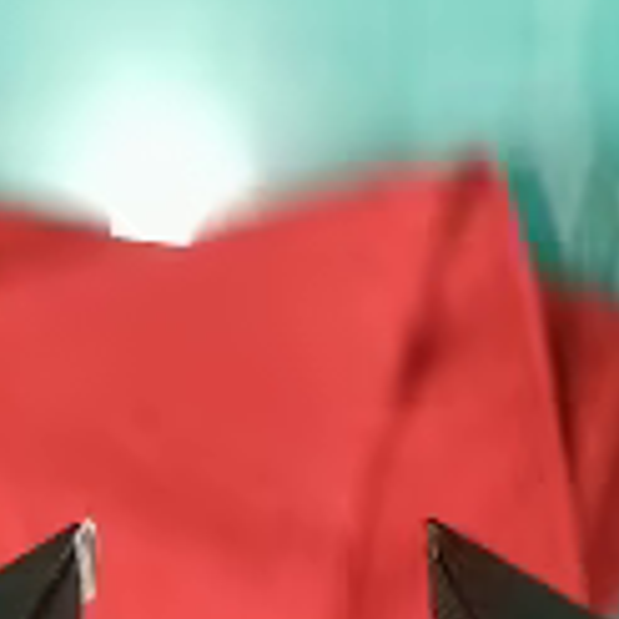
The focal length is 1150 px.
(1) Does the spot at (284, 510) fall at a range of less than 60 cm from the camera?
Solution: Yep
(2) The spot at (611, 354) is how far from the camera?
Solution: Roughly 29.2 cm
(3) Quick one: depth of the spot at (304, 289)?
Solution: Roughly 30.9 cm
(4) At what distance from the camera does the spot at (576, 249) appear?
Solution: Roughly 29.7 cm
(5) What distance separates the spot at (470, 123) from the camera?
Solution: Roughly 30.0 cm
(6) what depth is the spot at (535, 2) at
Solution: Roughly 29.4 cm
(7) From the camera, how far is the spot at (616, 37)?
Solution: Roughly 29.0 cm
